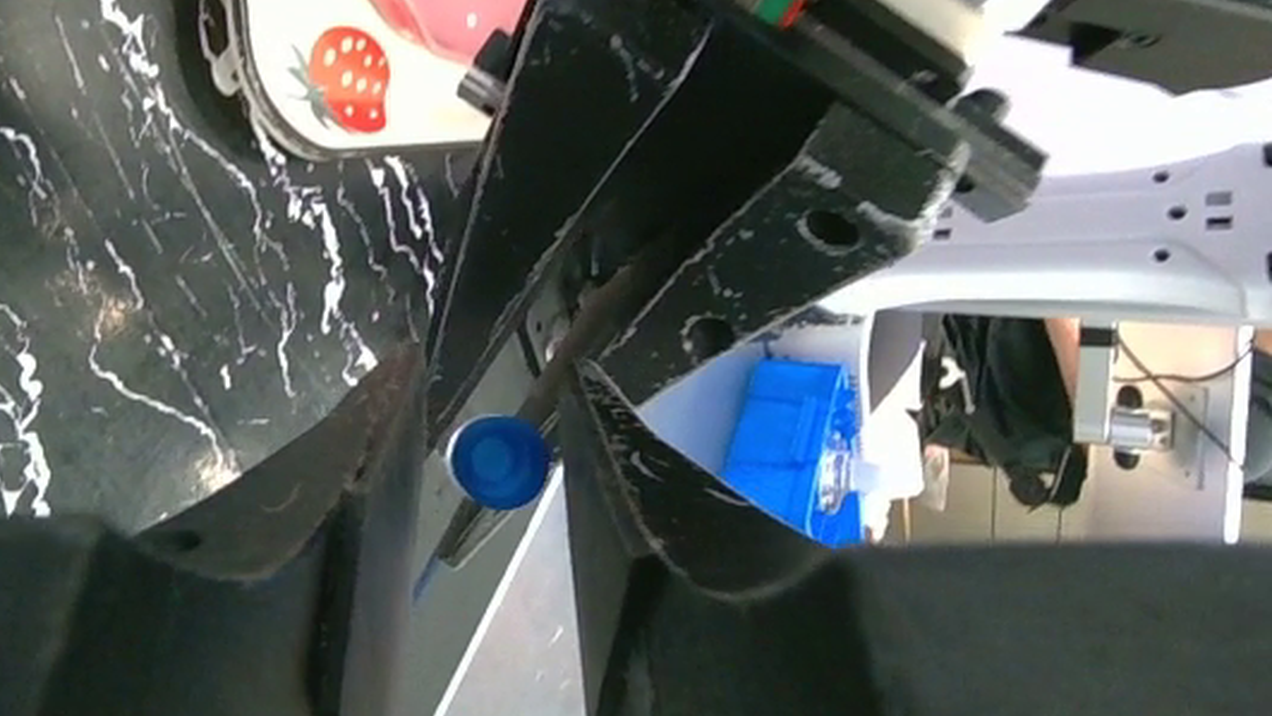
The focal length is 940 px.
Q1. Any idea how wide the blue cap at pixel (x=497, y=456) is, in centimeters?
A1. Width-wise, the blue cap at pixel (x=497, y=456) comes in at 1.4 cm.

